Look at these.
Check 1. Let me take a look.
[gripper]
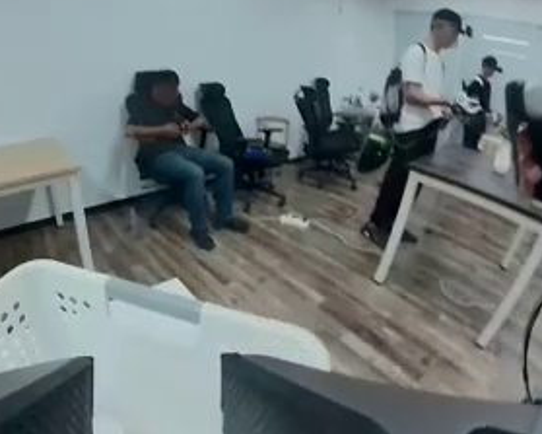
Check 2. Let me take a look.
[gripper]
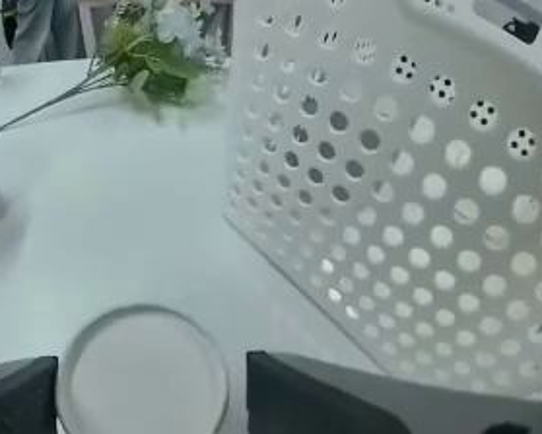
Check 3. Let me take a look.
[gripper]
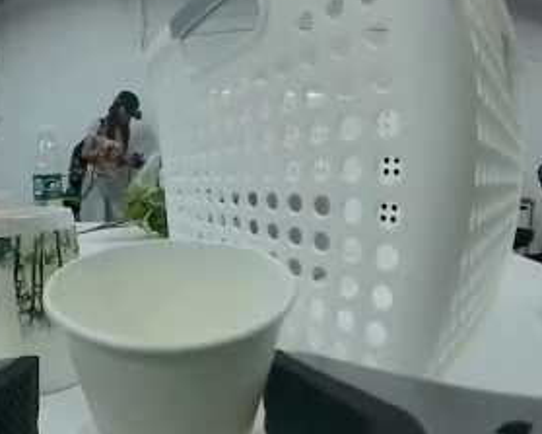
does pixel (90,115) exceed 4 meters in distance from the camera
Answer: No
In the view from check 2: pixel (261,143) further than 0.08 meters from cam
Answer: Yes
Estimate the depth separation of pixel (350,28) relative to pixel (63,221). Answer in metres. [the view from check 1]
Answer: 2.21 meters
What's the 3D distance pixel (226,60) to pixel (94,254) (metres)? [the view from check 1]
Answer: 2.20 meters
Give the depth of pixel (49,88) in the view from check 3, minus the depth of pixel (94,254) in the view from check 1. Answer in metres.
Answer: 0.38 meters
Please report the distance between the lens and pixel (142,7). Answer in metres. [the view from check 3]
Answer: 2.20 meters
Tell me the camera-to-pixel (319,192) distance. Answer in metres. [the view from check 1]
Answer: 3.27 meters
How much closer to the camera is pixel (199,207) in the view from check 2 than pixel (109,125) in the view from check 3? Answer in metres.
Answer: 1.74 meters
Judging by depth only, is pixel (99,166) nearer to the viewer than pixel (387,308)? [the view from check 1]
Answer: No
